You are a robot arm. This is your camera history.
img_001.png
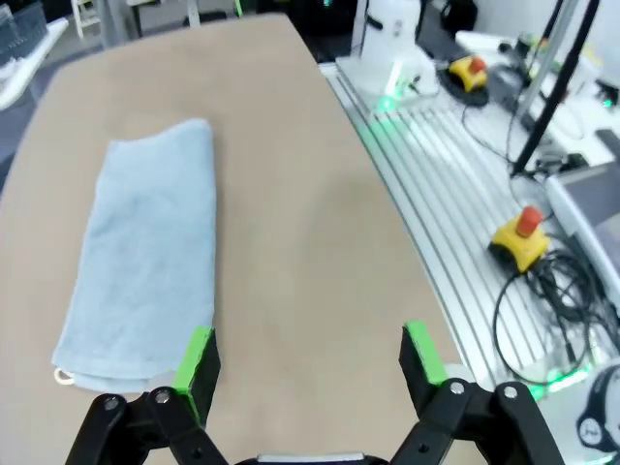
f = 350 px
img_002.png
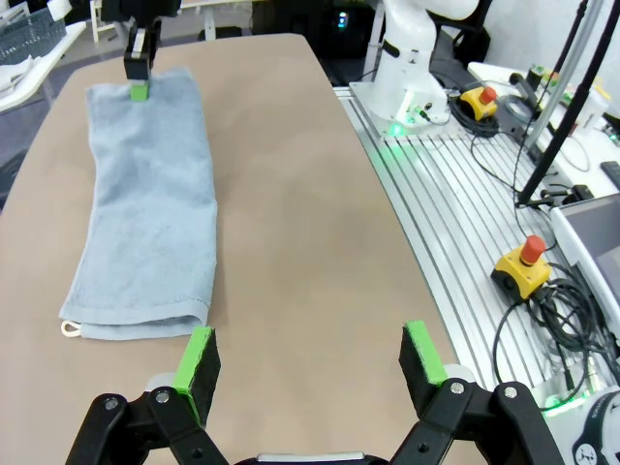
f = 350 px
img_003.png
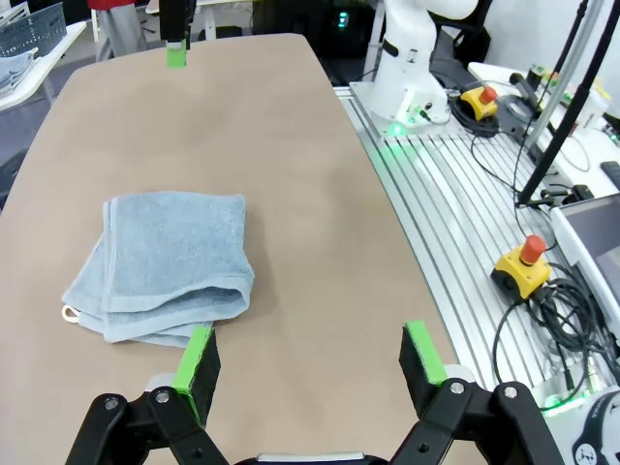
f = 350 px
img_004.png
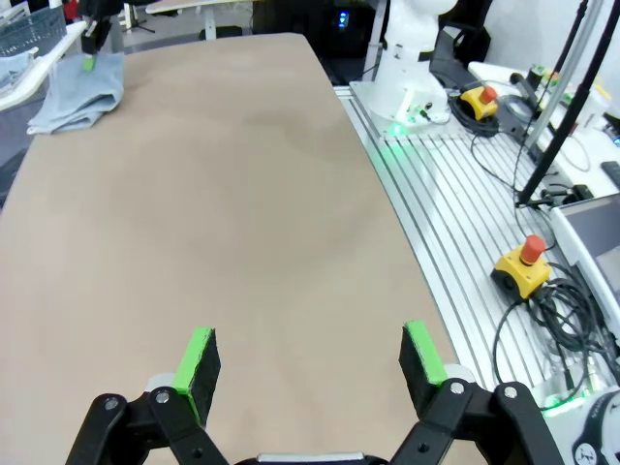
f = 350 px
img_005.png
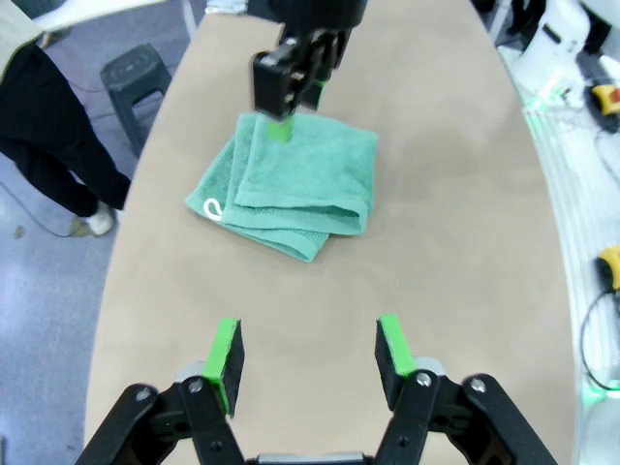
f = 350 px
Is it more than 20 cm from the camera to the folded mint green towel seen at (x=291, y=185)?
yes
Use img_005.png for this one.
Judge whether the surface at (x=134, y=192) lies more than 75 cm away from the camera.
no
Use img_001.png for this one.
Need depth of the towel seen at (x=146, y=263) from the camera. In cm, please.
The towel seen at (x=146, y=263) sits about 37.1 cm away.
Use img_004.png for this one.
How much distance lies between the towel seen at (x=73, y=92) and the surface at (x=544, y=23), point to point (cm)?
Somewhere around 273.9 cm.
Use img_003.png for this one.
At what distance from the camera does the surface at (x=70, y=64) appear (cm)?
About 255.4 cm from the camera.
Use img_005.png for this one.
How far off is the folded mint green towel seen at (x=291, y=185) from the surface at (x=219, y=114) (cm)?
I get 18.5 cm.
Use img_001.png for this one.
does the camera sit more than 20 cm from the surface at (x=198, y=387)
no
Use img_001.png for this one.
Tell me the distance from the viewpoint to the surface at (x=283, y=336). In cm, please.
The camera is 33.5 cm from the surface at (x=283, y=336).
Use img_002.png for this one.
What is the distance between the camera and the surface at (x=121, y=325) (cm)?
That's 33.0 cm.
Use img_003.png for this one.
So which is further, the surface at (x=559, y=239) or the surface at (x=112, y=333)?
the surface at (x=559, y=239)
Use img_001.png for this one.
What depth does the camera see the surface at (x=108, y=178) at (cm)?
Estimated at 43.9 cm.
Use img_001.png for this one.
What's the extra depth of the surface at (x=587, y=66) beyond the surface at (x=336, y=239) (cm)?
Estimated 32.4 cm.
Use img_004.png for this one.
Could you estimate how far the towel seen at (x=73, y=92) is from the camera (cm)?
I'd say 53.4 cm.
